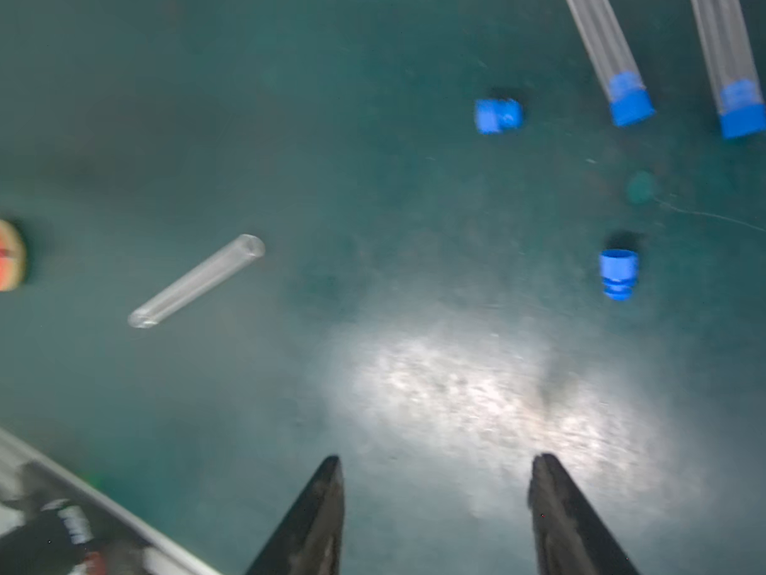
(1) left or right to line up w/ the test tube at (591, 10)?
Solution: Right.
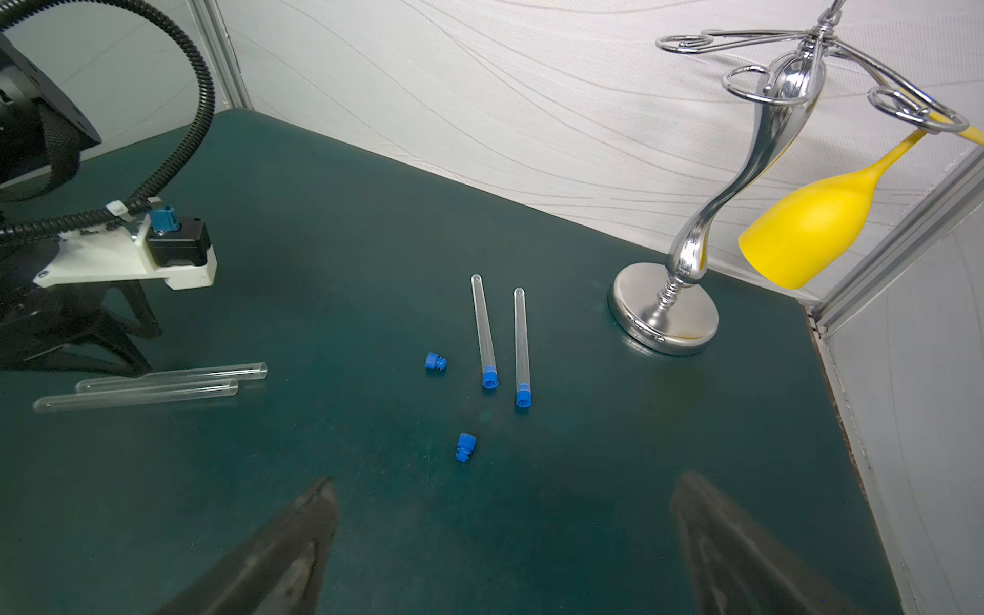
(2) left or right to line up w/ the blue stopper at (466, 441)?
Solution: Left.
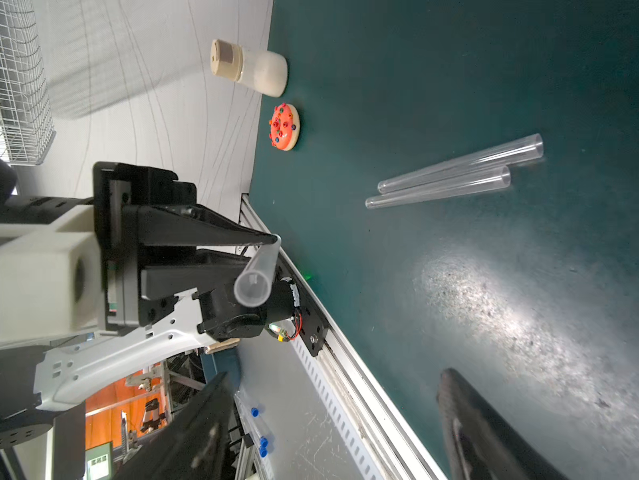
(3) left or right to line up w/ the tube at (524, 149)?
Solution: Right.
